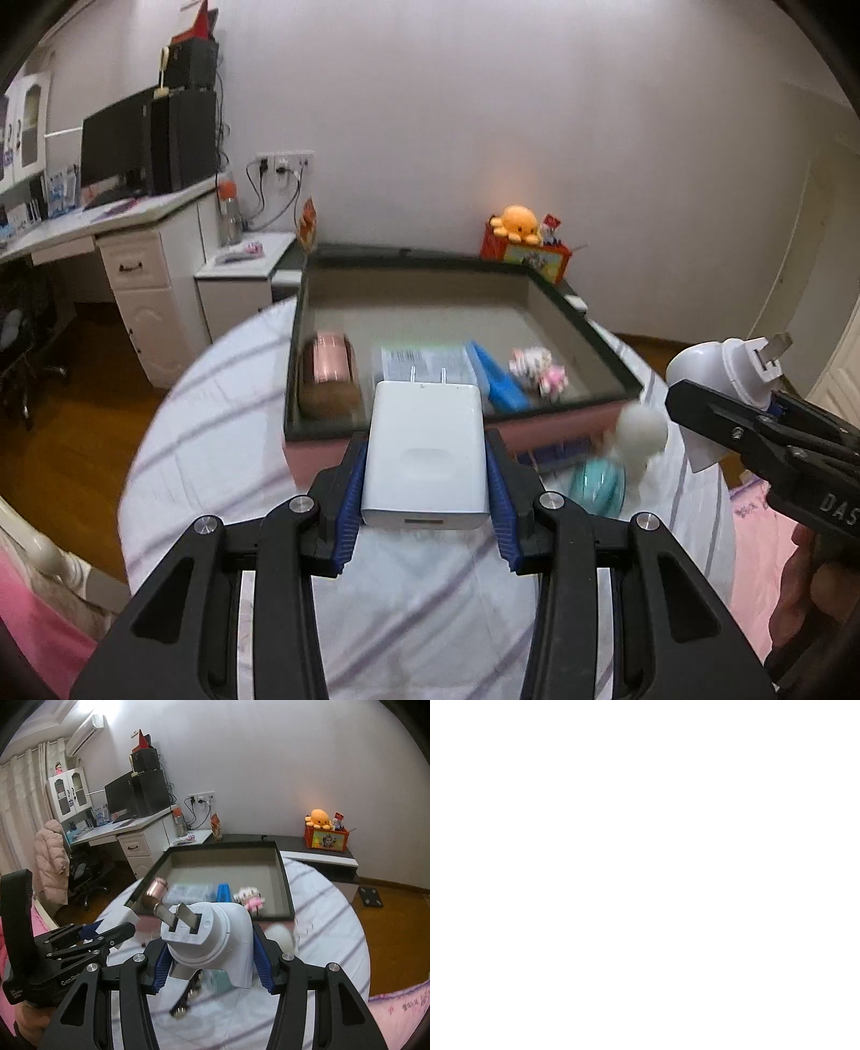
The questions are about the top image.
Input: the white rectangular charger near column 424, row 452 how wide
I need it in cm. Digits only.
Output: 3.8
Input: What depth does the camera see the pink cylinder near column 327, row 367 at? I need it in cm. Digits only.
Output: 22.7
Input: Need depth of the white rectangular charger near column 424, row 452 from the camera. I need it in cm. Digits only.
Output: 10.1
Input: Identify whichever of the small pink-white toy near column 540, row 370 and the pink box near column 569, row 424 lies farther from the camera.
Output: small pink-white toy
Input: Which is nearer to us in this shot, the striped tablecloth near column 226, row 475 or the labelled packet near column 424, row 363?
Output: striped tablecloth
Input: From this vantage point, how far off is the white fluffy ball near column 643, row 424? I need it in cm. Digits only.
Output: 20.5
